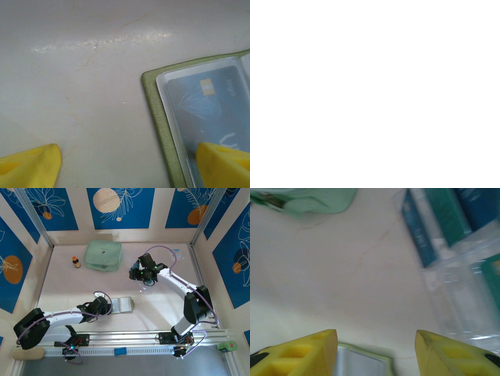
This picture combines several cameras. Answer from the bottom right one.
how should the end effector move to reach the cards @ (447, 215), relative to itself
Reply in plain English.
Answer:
6.8 cm to the right, 6.3 cm up and 9.0 cm forward in the gripper frame.
